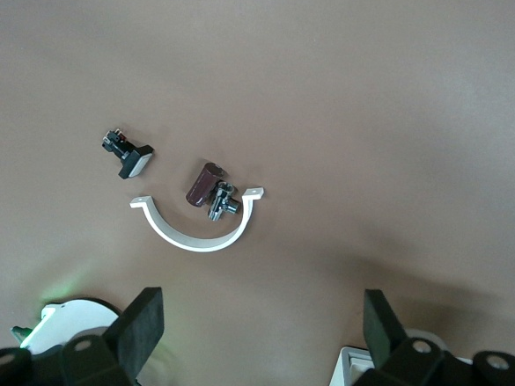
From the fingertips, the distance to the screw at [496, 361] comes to 9.9 cm.
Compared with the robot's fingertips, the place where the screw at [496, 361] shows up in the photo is lower.
